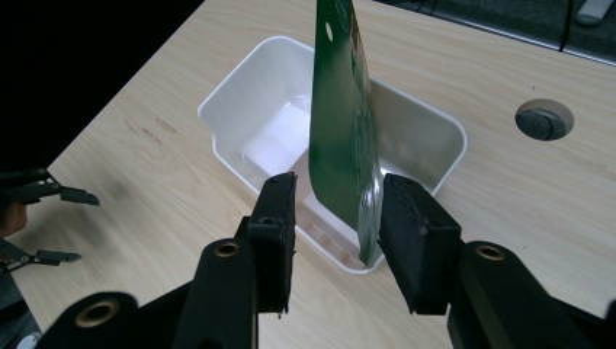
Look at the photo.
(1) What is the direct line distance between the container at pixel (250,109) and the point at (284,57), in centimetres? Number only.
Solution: 7.0
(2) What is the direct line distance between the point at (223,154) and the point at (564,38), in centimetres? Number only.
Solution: 123.8
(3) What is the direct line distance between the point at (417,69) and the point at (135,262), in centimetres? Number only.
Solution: 41.5
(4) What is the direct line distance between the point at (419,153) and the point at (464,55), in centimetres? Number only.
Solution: 14.7
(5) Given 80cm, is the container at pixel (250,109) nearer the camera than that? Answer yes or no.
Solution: yes
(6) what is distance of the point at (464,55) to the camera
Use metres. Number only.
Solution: 0.369
